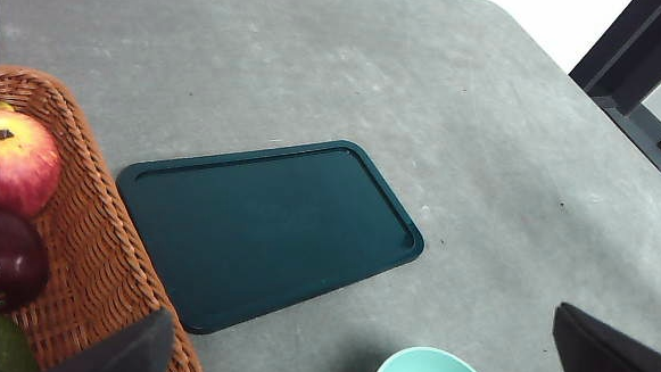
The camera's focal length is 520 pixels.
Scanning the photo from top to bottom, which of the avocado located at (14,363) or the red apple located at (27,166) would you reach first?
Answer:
the red apple
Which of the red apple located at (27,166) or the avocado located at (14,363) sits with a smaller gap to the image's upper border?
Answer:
the red apple
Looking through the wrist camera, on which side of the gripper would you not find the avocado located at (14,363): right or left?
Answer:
right
